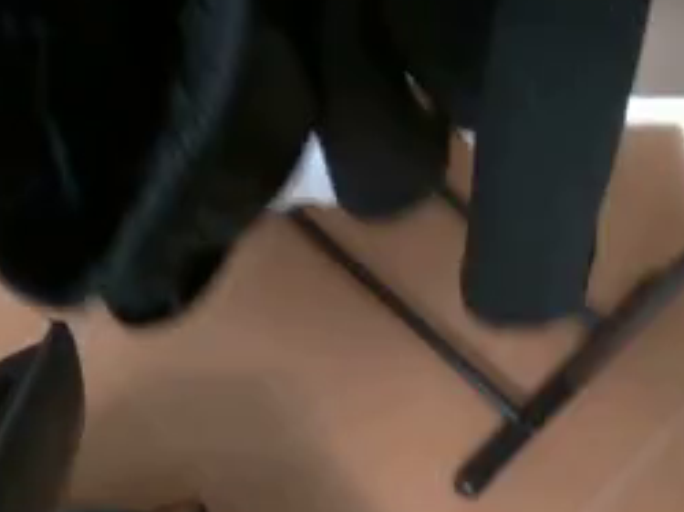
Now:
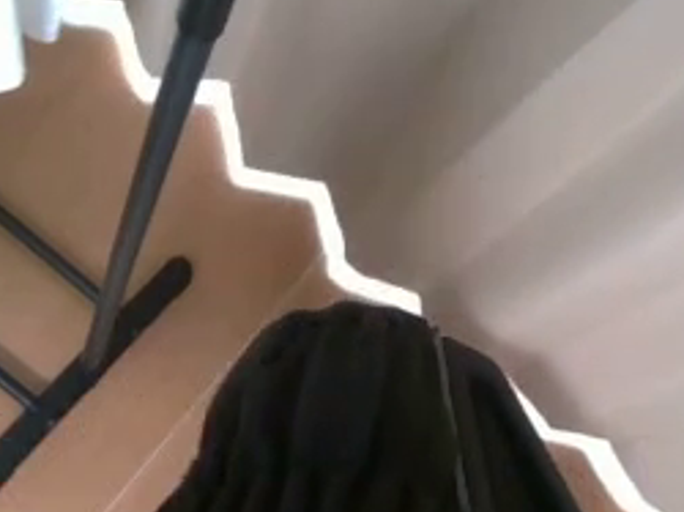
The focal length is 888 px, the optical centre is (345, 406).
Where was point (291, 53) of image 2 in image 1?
out of view
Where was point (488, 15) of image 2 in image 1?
out of view
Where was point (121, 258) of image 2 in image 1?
[653, 300]
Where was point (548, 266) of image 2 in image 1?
out of view
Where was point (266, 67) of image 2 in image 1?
out of view
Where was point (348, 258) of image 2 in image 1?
out of view
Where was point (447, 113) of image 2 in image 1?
out of view
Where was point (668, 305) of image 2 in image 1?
out of view
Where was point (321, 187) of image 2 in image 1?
out of view
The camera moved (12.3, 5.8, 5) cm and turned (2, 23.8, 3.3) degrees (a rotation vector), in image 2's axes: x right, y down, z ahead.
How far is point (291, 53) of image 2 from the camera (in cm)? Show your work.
Match in image 1: out of view, so can't triangulate
Depth by eye ≈ 102.6 cm
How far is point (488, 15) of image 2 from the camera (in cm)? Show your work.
Match in image 1: out of view, so can't triangulate
Depth by eye ≈ 82.9 cm
